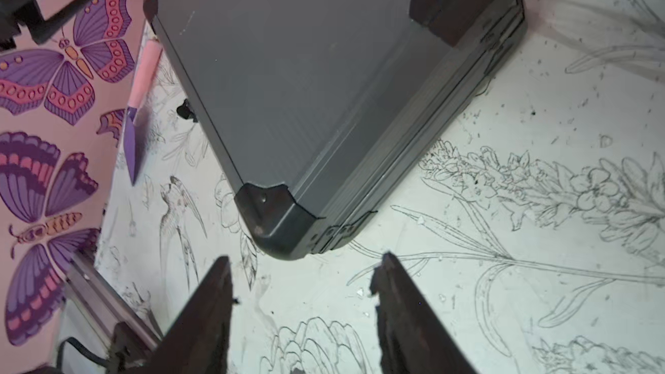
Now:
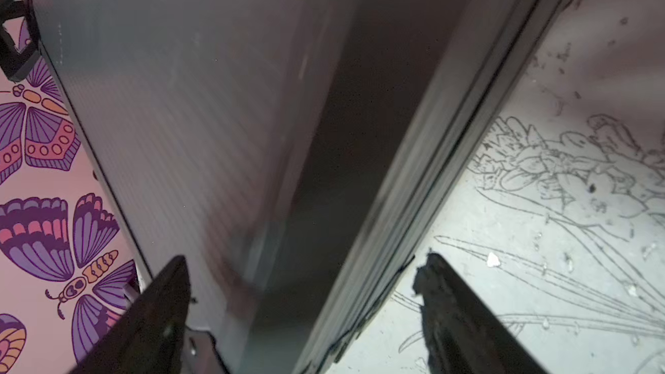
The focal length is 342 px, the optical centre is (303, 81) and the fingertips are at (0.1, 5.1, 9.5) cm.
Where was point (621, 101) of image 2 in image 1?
[494, 141]
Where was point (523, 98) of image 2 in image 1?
[454, 132]
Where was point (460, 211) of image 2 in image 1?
[409, 190]
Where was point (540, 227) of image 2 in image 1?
[449, 201]
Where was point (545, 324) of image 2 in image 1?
[440, 257]
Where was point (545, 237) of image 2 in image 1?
[450, 207]
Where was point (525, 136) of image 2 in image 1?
[452, 152]
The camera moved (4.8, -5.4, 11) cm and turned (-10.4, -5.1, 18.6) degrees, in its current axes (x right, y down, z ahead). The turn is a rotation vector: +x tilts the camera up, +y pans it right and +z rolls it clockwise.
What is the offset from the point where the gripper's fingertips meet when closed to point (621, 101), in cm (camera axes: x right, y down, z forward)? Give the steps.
Same point in image 1: (494, 141)
Lens distortion: small
Without the rotation = (494, 141) rotated by (10.4, 5.1, -18.6) degrees = (536, 8)
Disparity in y = 8 - 101 = -93 px
Pixels from centre = 8 - 81 = -73 px
Depth = (focal length × move down - pixels from centre × move ahead) / disparity = (342 × (-5.4) - (-73) × 11) / (-93) = (-1846.8 - (-803)) / (-93) = -1043.8 / (-93) = 11.2 cm
Right of the camera = (x - centre x) × depth / focal length = (621 - 303) × 11.2 / 342 = 10.4 cm
Down from the camera = (y - centre y) × depth / focal length = (101 - 81) × 11.2 / 342 = 0.7 cm
Offset = (right, down, depth) - fingertips = (10.4, 0.7, 11.2) - (0.1, 5.1, 9.5) = (10.3, -4.4, 1.7) cm
Would the fingertips close on that exact spot? no
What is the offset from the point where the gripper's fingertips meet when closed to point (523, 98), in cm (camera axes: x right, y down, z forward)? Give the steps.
Same point in image 1: (454, 132)
Lens distortion: small
Without the rotation = (454, 132) rotated by (10.4, 5.1, -18.6) degrees = (491, 13)
Disparity in y = 13 - 98 = -85 px
Pixels from centre = 13 - 81 = -68 px
Depth = (focal length × move down - pixels from centre × move ahead) / disparity = (342 × (-5.4) - (-68) × 11) / (-85) = (-1846.8 - (-748)) / (-85) = -1098.8 / (-85) = 12.9 cm
Right of the camera = (x - centre x) × depth / focal length = (523 - 303) × 12.9 / 342 = 8.3 cm
Down from the camera = (y - centre y) × depth / focal length = (98 - 81) × 12.9 / 342 = 0.6 cm
Offset = (right, down, depth) - fingertips = (8.3, 0.6, 12.9) - (0.1, 5.1, 9.5) = (8.2, -4.5, 3.4) cm
Would the fingertips close on that exact spot? no
